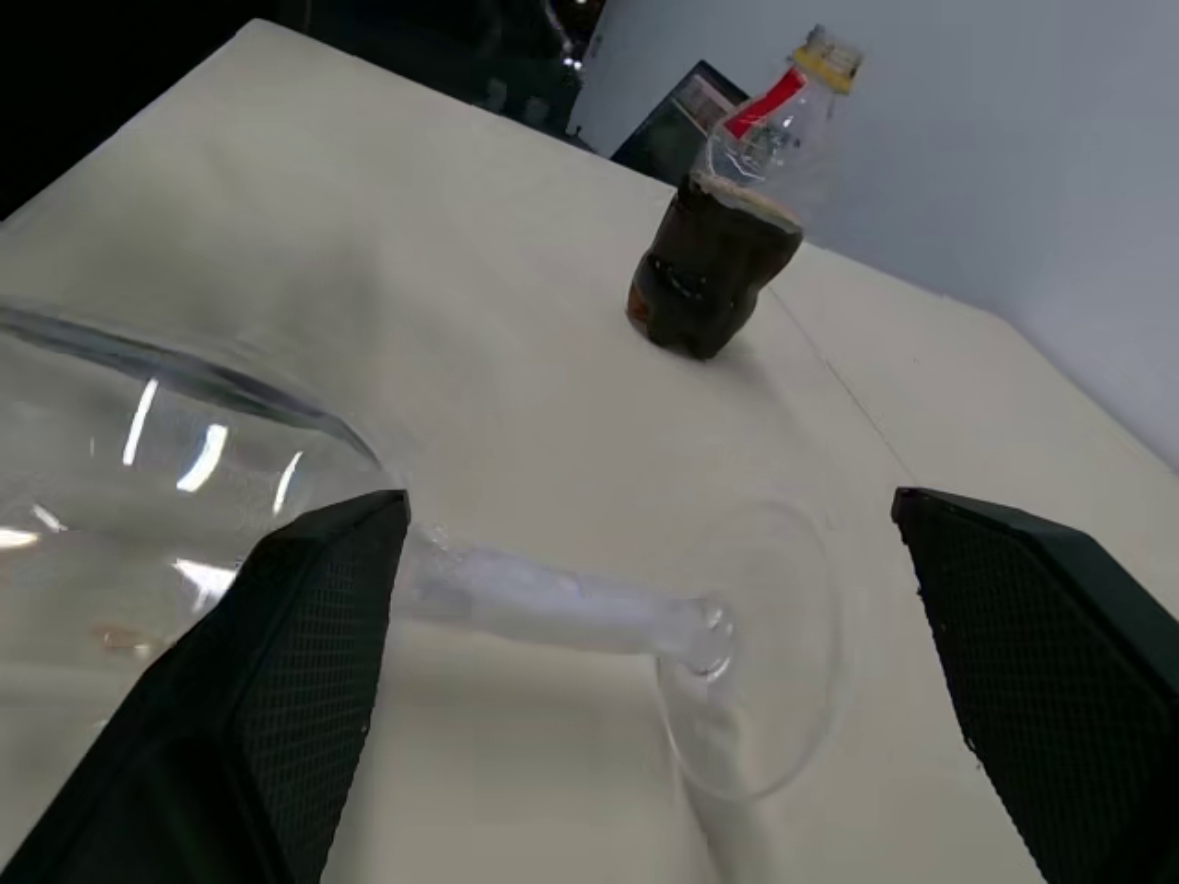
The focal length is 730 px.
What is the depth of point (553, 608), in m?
0.197
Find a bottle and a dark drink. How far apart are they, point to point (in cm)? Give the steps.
Bottle: at (747, 201), depth ≈ 31.5 cm
Dark drink: at (726, 240), depth ≈ 32.6 cm
Offset in the image plane ≈ 1.5 cm
Depth offset = 32.6 − 31.5 = 1.1 cm
Distance = √(offset in the image plane² + depth offset²) = √(1.5² + 1.1²) = 1.9 cm
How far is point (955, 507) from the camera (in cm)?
8.8
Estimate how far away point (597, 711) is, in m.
0.182
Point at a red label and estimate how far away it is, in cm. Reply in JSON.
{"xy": [787, 87], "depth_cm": 30.3}
